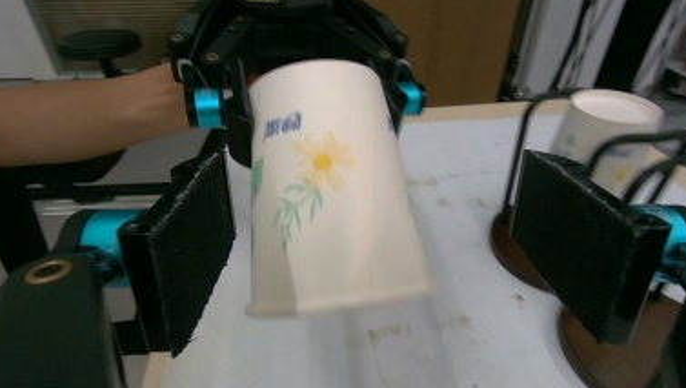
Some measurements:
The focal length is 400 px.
- the point at 246,113 depth: 14 centimetres
- the cup at 330,190 or the point at 546,348 nearer camera: the cup at 330,190
- range to the point at 504,19: 199 centimetres
- closest between the point at 279,367 and the point at 181,210: the point at 181,210
- the point at 495,66 camera distance: 212 centimetres
- distance from the cup at 330,190 to the point at 110,4: 253 centimetres
- the point at 181,210 ↔ the point at 504,19 distance: 226 centimetres
- measured depth of the point at 110,4: 209 centimetres
